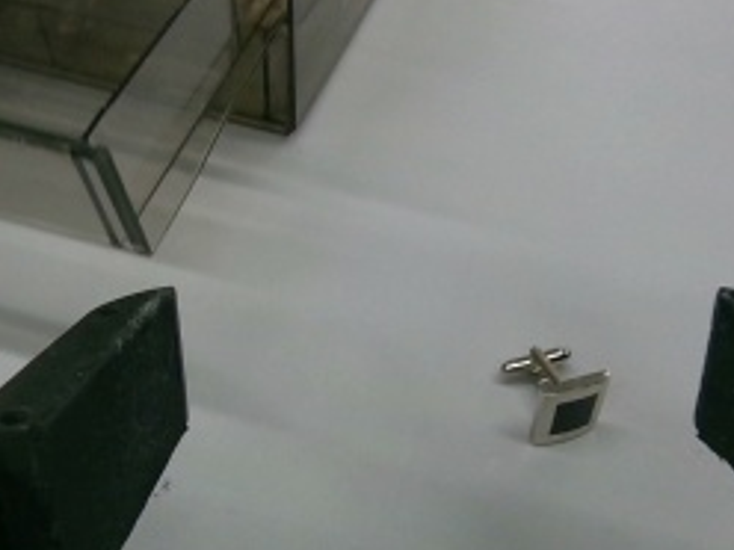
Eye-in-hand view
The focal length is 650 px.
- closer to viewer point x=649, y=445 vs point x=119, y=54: point x=649, y=445
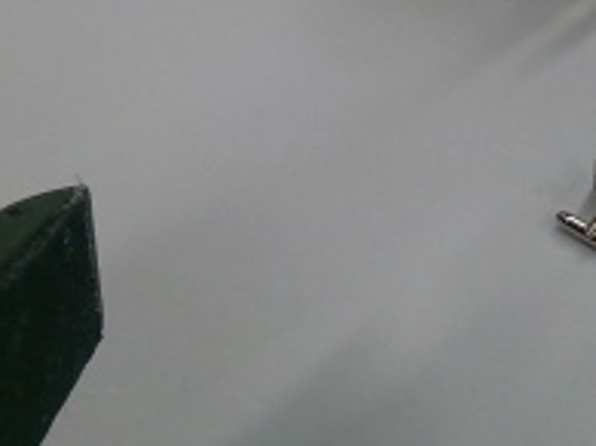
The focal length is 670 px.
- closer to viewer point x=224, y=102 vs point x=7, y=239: point x=7, y=239
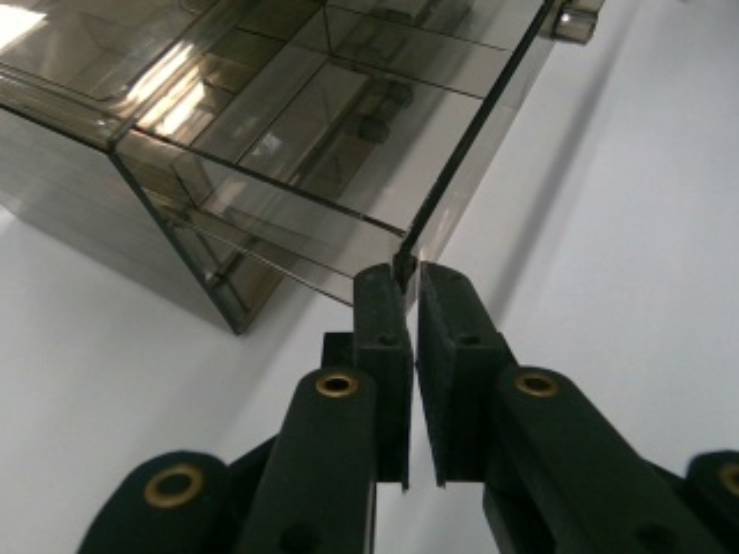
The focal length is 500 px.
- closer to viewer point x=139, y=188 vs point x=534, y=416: point x=534, y=416
